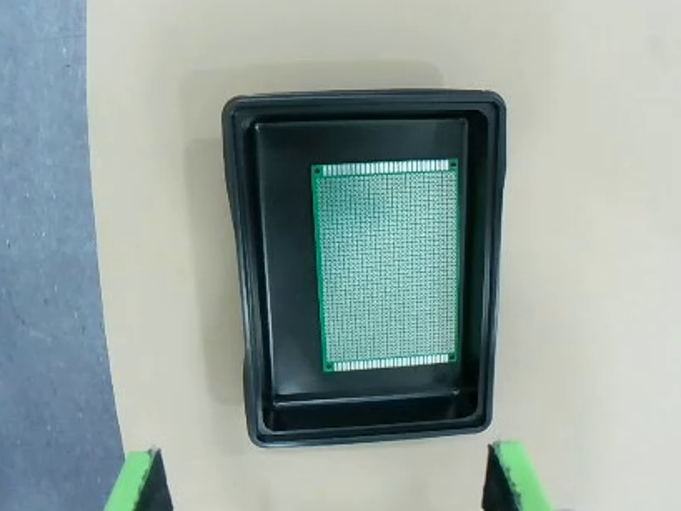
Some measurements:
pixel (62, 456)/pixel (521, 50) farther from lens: pixel (62, 456)
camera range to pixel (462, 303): 336 millimetres
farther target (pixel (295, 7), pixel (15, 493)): pixel (15, 493)
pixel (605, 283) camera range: 349 millimetres
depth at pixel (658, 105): 323 millimetres
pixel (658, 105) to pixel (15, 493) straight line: 1600 millimetres
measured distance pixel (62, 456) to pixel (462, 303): 1302 millimetres
